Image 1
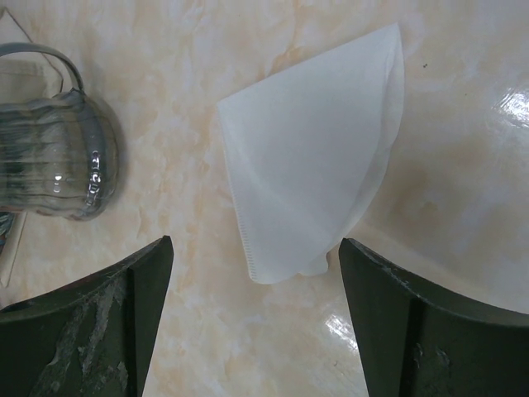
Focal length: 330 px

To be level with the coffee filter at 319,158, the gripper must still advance 48 mm.
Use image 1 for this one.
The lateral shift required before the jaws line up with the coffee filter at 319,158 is 33 mm to the right.
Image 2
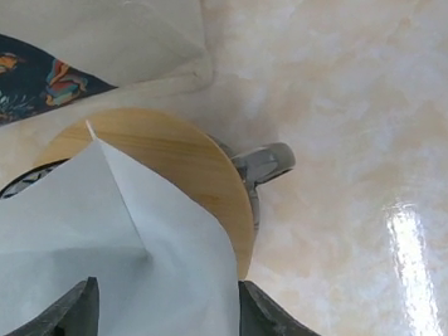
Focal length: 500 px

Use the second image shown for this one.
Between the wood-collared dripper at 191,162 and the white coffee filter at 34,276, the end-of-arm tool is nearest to the white coffee filter.
